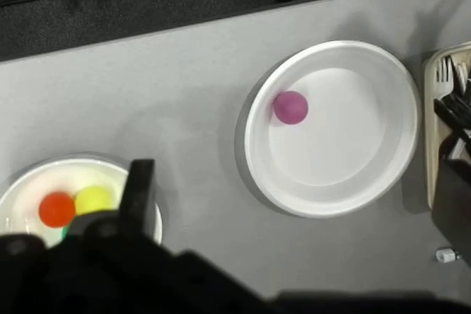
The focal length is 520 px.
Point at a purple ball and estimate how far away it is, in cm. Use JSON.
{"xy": [289, 106], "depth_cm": 59.2}
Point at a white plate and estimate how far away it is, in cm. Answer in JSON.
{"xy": [327, 163], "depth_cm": 65.8}
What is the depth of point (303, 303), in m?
0.095
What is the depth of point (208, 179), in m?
0.633
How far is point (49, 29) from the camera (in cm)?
126.2
